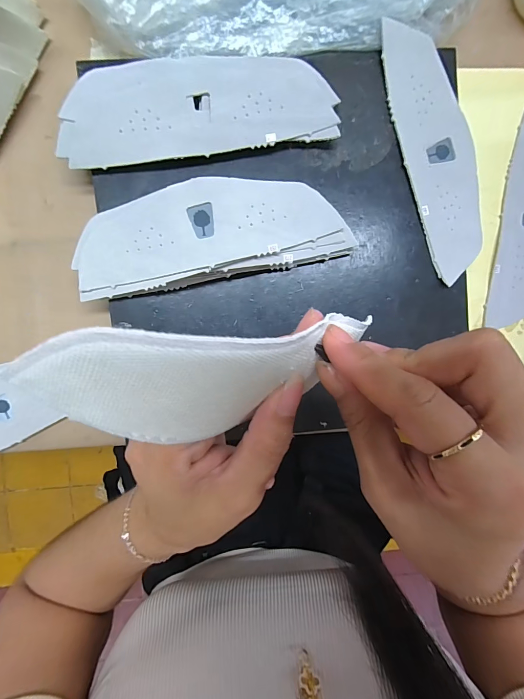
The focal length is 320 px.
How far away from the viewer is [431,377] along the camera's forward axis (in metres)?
0.117

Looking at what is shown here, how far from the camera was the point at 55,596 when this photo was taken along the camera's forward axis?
0.239 m

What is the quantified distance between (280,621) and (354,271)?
25.9 cm

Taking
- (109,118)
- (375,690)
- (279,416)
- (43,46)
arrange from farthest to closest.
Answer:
(43,46) → (109,118) → (375,690) → (279,416)

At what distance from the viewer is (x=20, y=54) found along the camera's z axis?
254mm

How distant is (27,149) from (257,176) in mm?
194

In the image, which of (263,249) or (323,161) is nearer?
(263,249)

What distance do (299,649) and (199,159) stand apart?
0.337 m

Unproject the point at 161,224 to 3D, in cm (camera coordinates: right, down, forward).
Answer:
(-7.2, -8.9, 23.1)

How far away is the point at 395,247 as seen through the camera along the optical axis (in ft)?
0.890

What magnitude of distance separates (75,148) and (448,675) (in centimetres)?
39.9

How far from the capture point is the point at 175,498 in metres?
0.132

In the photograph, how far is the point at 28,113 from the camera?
0.267 meters

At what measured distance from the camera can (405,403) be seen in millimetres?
111

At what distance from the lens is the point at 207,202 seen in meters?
0.228

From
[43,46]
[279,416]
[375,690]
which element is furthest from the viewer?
[43,46]

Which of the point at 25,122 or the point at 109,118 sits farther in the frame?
the point at 25,122

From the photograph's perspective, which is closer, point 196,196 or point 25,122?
point 196,196

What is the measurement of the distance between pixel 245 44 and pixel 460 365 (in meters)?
0.291

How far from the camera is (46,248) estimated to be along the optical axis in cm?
28.0

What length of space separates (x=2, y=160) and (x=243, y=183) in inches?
8.24

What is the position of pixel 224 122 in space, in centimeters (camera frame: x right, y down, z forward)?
(-2.8, -17.0, 24.4)

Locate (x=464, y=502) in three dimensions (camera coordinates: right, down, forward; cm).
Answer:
(6.4, 4.8, 10.3)
